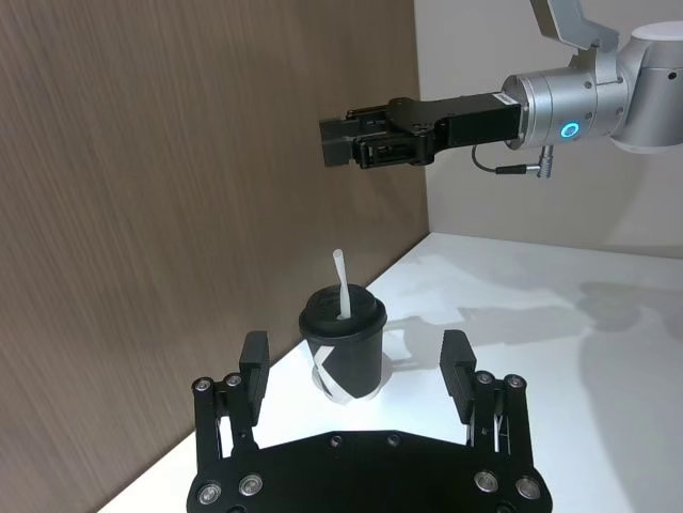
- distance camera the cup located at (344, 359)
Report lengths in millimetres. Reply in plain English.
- Close to 413 millimetres.
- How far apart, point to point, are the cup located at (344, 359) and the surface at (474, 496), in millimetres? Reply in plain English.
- Estimated: 316 millimetres.
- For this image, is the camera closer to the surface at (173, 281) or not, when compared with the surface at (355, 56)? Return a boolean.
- true
